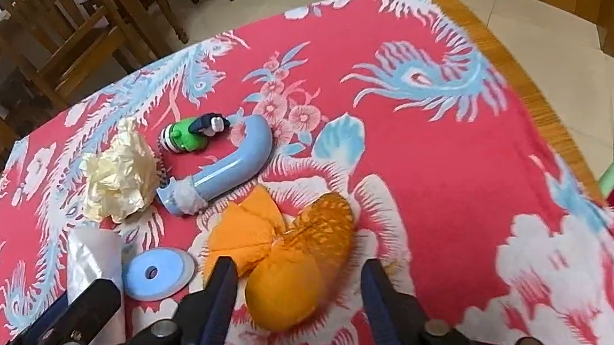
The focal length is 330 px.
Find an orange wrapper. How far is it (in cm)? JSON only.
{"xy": [287, 256], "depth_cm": 12.2}
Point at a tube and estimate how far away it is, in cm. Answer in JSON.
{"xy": [228, 170], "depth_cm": 16.9}
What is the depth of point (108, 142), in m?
0.249
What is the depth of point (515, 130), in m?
0.143
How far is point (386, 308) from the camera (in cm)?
8.5
